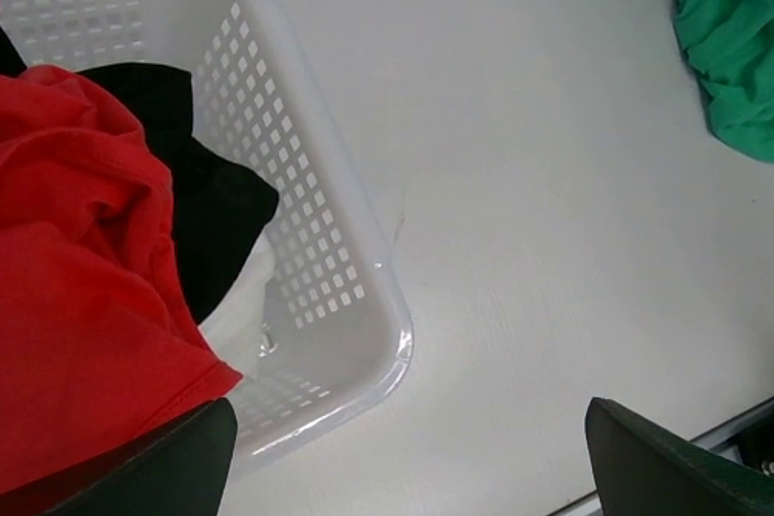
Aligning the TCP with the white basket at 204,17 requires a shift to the left.
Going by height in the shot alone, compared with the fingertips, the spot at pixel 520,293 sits higher.
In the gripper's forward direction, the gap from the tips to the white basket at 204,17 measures 25 cm.
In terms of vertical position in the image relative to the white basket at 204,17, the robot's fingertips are further down.
